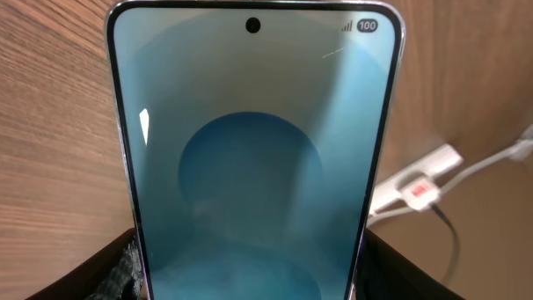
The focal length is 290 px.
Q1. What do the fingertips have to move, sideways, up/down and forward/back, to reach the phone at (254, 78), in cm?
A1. 0.2cm right, then 5.5cm up, then 0.0cm back.

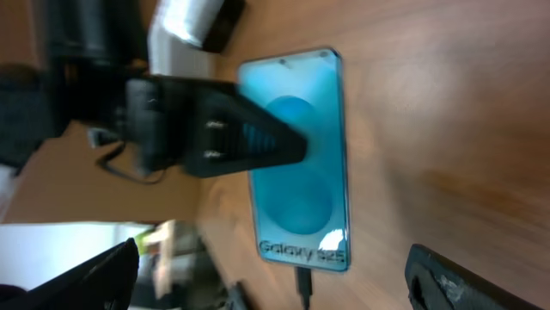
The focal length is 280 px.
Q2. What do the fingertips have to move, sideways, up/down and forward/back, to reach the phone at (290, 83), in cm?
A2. 1.1cm right, then 4.0cm up, then 10.1cm forward.

